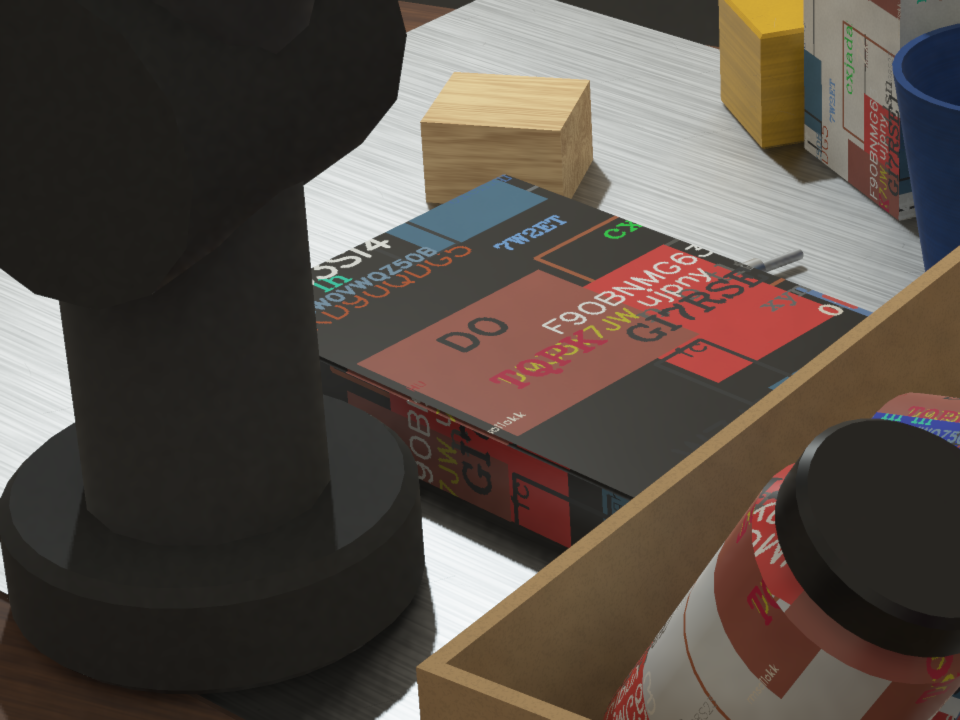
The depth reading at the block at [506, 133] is 1130 mm.
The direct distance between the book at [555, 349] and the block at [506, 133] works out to 158 mm.
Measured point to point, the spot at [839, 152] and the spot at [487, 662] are 419 mm apart.
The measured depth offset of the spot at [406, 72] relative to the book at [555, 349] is 263 mm.
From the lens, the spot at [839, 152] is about 1147 mm away.
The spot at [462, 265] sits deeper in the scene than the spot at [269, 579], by 173 mm.
